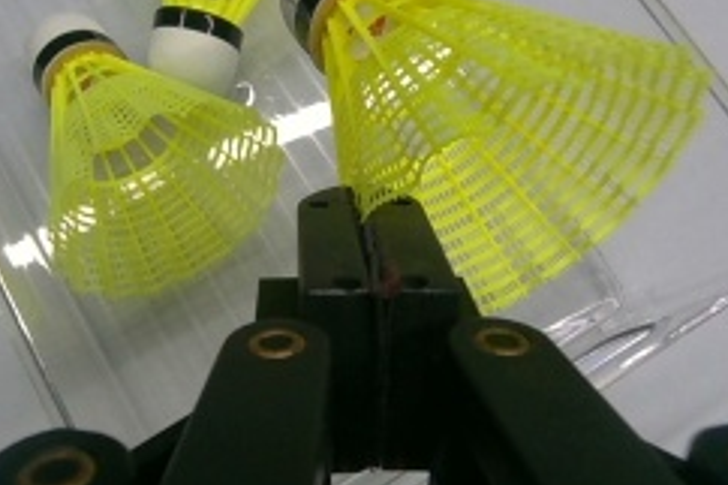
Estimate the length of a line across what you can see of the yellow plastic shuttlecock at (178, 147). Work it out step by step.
True span: about 5.7 cm
Edge pixels: (48, 161), (275, 138)
Apparent span = sqrt((275 - 48)^2 + (161 - 138)^2) = 228 px
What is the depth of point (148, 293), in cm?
19.8
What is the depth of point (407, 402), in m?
0.087
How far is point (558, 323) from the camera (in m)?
0.208
